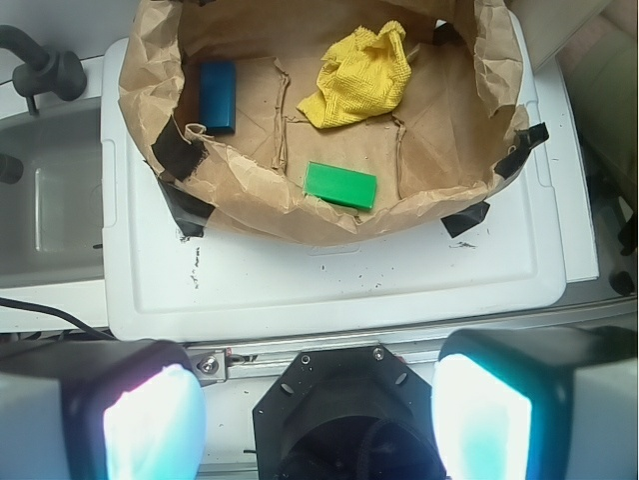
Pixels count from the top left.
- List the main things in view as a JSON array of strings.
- ["yellow cloth", "blue block", "green block", "brown paper enclosure", "black tape", "white plastic lid", "grey sink", "dark faucet", "gripper fingers"]
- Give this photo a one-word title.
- Blocks
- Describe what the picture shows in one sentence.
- A wrist or gripper camera looks down at a brown paper enclosure with black tape on a white plastic surface, holding a yellow cloth, a blue block and a green block, with a grey sink to the left.
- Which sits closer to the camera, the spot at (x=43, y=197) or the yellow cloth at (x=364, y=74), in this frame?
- the yellow cloth at (x=364, y=74)
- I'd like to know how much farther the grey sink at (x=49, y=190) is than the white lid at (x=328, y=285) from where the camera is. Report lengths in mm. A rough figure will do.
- about 94 mm
